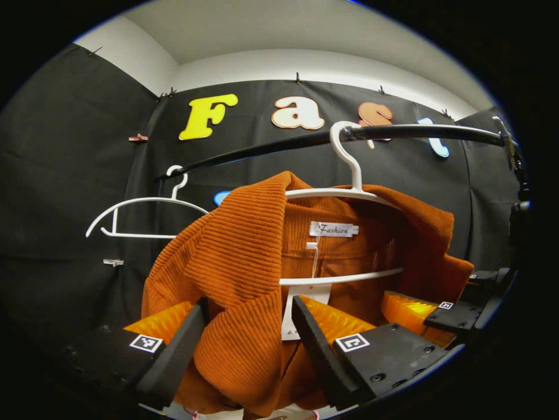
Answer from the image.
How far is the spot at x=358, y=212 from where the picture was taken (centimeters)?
Roughly 19.6 centimeters
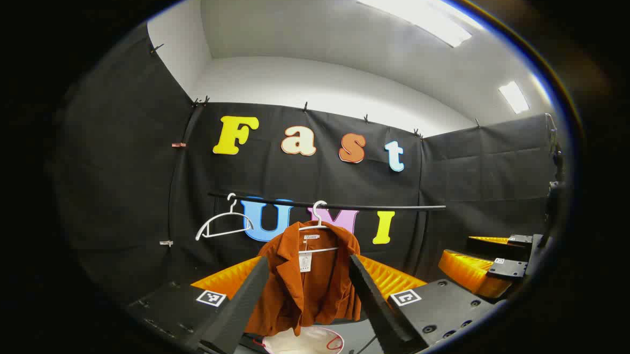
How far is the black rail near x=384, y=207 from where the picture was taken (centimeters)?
Roughly 48.5 centimeters
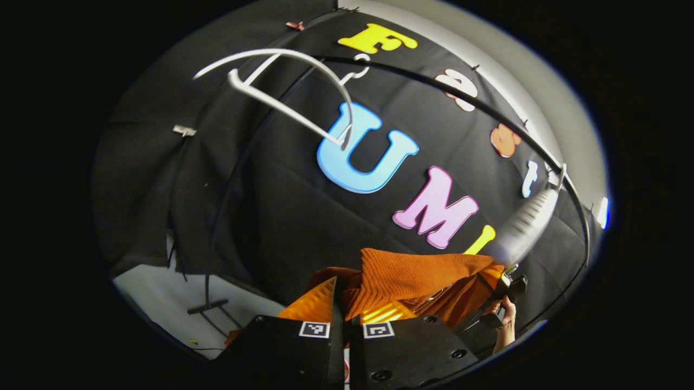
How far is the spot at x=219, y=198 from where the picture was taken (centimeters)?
Roughly 59.8 centimeters
